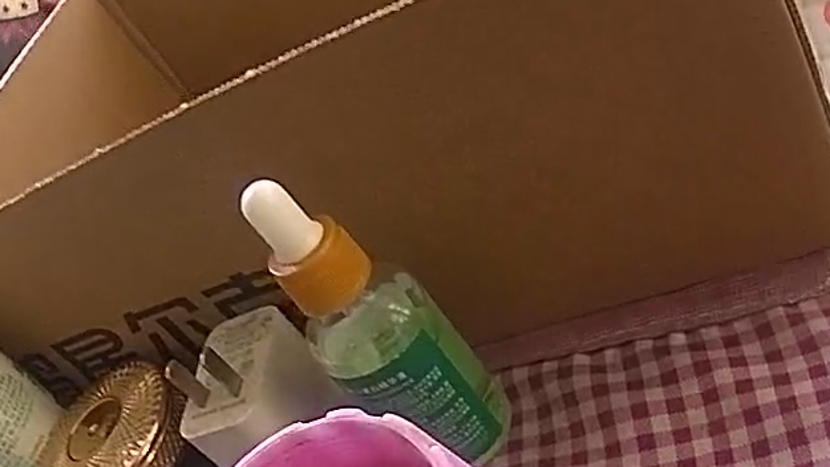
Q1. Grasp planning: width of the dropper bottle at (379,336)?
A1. around 1.2 inches

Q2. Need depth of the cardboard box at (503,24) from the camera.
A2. around 7.9 inches

